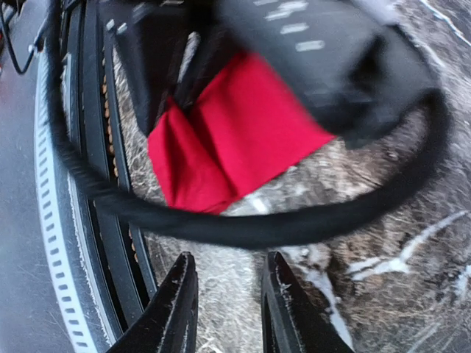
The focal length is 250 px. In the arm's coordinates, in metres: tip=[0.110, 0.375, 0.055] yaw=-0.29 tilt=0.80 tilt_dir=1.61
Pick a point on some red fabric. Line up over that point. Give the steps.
Red fabric: at (247, 129)
Going straight down, the gripper lands at: (261, 248)
Offset right in the picture ≈ -0.005 m
Offset up in the picture ≈ 0.061 m
Picture right, in the arm's axes = (cos(yaw), sin(yaw)) = (cos(-0.29), sin(-0.29)) = (0.958, -0.286)
Picture up, in the arm's axes = (-sin(yaw), cos(yaw)) = (0.286, 0.958)
Move = offset right * picture right + offset up * picture up = -0.005 * (0.958, -0.286) + 0.061 * (0.286, 0.958) = (0.013, 0.060) m
Goal = tip + move = (0.110, 0.375) + (0.013, 0.060) = (0.123, 0.435) m
Distance to move = sqrt(0.013^2 + 0.060^2) = 0.061 m
Lined up to begin with (within 0.02 m)? 0.061 >= 0.02, so no
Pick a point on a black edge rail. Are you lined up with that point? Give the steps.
Black edge rail: at (120, 154)
Going straight down, the gripper lands at: (261, 248)
Offset right in the picture ≈ -0.098 m
Offset up in the picture ≈ 0.057 m
Picture right, in the arm's axes = (cos(yaw), sin(yaw)) = (cos(-0.29), sin(-0.29)) = (0.958, -0.286)
Picture up, in the arm's axes = (-sin(yaw), cos(yaw)) = (0.286, 0.958)
Move = offset right * picture right + offset up * picture up = -0.098 * (0.958, -0.286) + 0.057 * (0.286, 0.958) = (-0.078, 0.083) m
Goal = tip + move = (0.110, 0.375) + (-0.078, 0.083) = (0.032, 0.458) m
Distance to move = sqrt((-0.078)^2 + 0.083^2) = 0.114 m
Lined up (within 0.02 m)? 0.114 >= 0.02, so no
